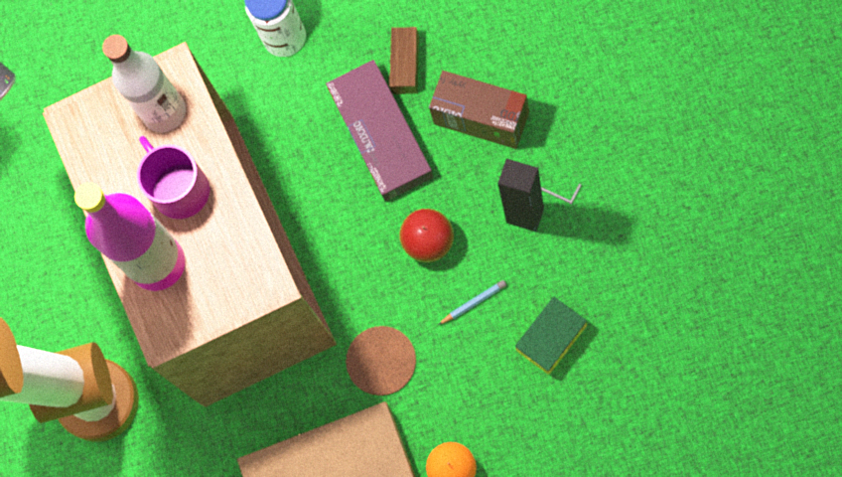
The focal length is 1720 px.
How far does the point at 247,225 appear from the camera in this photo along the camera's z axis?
222.3 centimetres

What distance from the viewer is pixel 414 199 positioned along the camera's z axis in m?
2.515

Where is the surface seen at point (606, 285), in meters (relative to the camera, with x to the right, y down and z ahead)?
(0.264, 0.067, 2.450)

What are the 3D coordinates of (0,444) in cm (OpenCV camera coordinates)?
(-60.8, 29.8, 248.5)

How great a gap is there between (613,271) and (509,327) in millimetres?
168

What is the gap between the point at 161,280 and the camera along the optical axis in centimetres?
217.7

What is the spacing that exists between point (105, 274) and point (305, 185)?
12.70 inches

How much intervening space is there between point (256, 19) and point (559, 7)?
455 millimetres

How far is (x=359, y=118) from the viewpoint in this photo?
2519mm

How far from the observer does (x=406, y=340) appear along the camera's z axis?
2456mm

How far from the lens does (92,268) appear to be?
254.1 cm

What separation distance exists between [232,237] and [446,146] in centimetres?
43.9

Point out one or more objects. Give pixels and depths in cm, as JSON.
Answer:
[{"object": "mug", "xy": [172, 180], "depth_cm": 224.6}, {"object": "box", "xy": [521, 195], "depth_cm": 231.6}]

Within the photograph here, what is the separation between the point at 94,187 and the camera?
6.351 ft

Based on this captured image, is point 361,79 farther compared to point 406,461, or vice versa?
point 361,79

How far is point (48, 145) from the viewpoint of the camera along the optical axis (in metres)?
2.601
